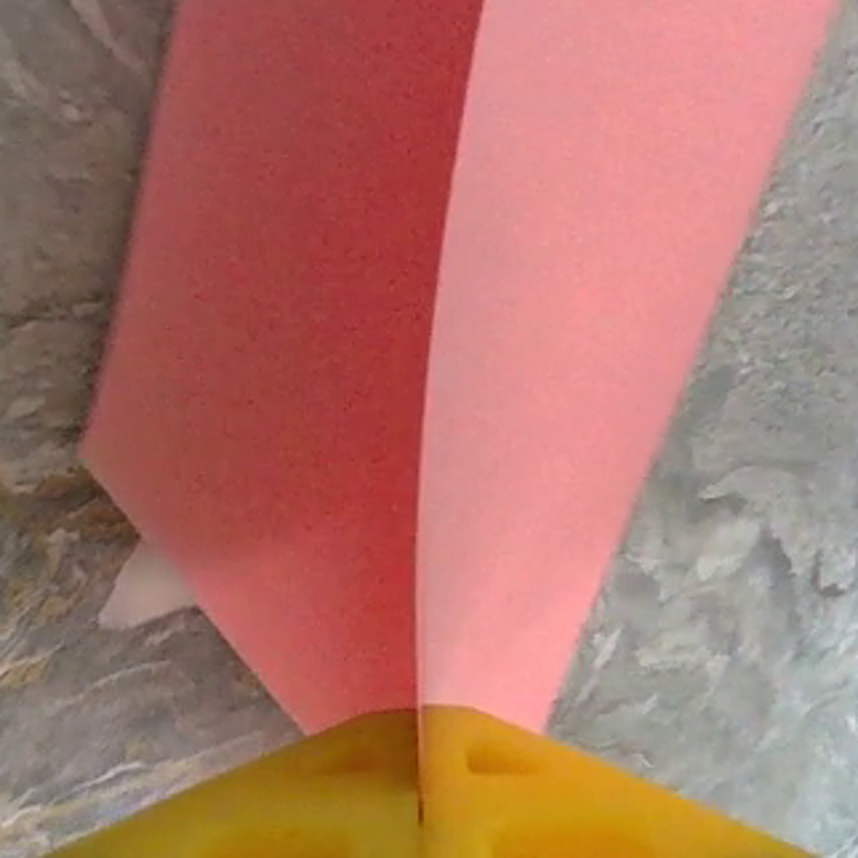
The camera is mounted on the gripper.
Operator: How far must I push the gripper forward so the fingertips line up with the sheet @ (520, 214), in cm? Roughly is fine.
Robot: 4 centimetres.
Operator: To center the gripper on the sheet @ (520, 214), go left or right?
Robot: Right.
